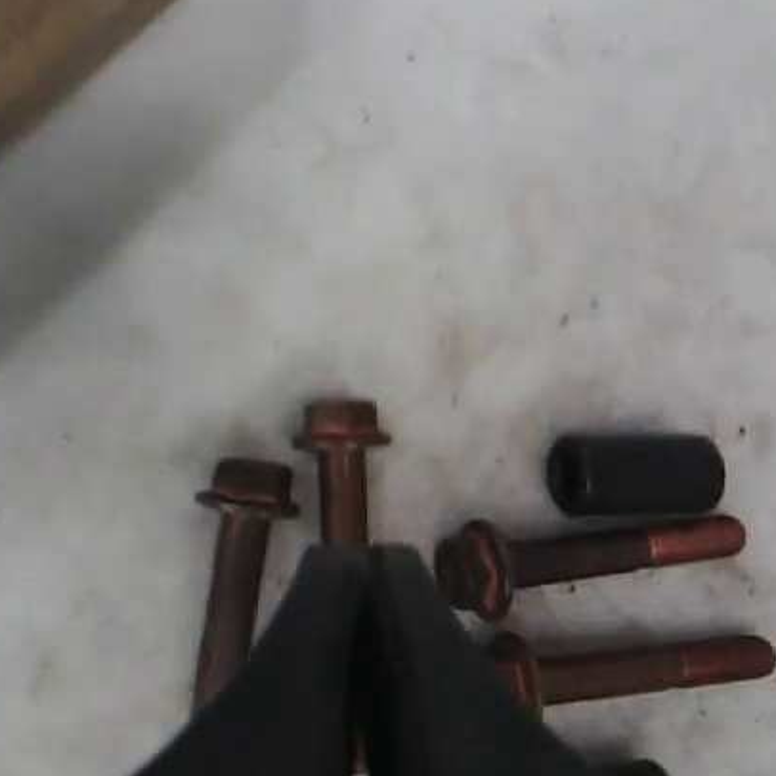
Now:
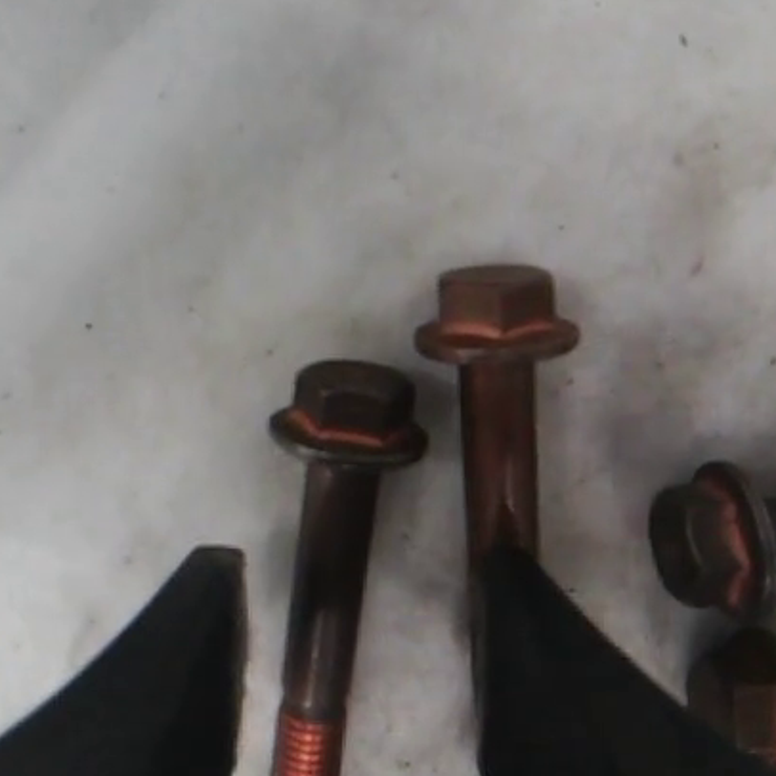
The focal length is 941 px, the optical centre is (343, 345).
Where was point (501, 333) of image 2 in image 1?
[348, 430]
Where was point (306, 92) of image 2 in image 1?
[221, 290]
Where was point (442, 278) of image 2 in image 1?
[307, 404]
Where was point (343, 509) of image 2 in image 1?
[246, 552]
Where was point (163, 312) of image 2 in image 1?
[120, 426]
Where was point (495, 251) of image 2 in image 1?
[336, 390]
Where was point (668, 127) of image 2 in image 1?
[432, 321]
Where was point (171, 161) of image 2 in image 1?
[132, 327]
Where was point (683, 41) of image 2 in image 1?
[437, 274]
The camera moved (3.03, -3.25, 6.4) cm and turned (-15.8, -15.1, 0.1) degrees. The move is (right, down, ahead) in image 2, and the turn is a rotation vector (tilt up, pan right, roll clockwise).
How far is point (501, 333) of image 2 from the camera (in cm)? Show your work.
In image 1: (348, 430)
Lens distortion: small
With the camera's turn undone = (348, 430) rotated by (15.8, 15.1, -0.1) degrees = (606, 165)
Parallax in y = 165 − 333 = -168 px
Pixels from centre = 165 − 345 = -180 px
Depth = (focal length × move down − pixels from centre × move ahead) ÷ parallax = (941 × (-3.25) − (-180) × 6.4) ÷ (-168) = (-3058.25 − (-1152)) ÷ (-168) = -1906.25 ÷ (-168) = 11.3 cm
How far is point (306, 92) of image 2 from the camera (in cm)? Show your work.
In image 1: (221, 290)
Lens distortion: small
With the camera's turn undone = (221, 290) rotated by (15.8, 15.1, -0.1) degrees = (472, 17)
Parallax in x = 472 − 306 = 166 px
Pixels from centre = 472 − 343 = 129 px
Depth = (focal length × move right − pixels from centre × move ahead) ÷ parallax = (941 × 3.03 − 129 × 6.4) ÷ 166 = (2851.23 − 825.6) ÷ 166 = 2025.63 ÷ 166 = 12.2 cm
